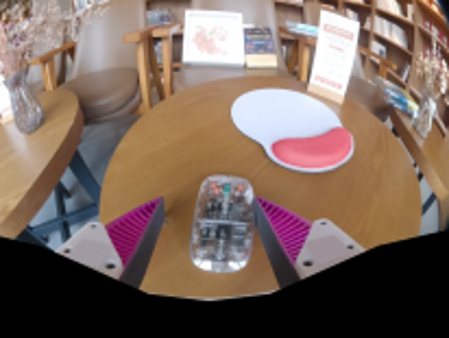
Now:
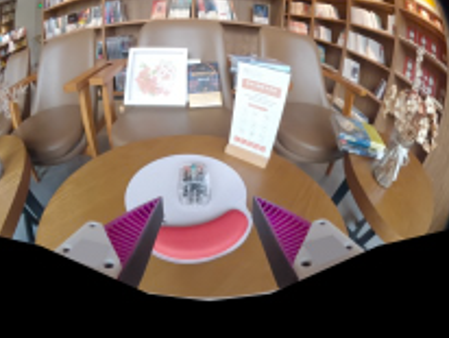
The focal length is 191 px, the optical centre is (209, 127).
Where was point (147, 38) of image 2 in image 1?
[199, 3]
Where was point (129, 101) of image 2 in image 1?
[188, 58]
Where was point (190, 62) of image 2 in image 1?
[245, 26]
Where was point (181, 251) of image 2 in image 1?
[312, 156]
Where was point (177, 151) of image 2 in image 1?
[265, 87]
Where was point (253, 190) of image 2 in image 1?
[341, 118]
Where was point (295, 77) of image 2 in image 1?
hidden
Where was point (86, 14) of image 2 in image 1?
out of view
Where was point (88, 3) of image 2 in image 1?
out of view
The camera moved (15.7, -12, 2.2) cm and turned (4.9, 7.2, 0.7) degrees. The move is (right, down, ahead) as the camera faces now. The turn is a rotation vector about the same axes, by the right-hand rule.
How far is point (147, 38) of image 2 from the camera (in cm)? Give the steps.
In image 1: (199, 3)
Lens distortion: too large to triangulate
Depth ~ 88.2 cm
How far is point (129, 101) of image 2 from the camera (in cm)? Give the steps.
In image 1: (188, 58)
Lens distortion: too large to triangulate
Depth ~ 82.2 cm
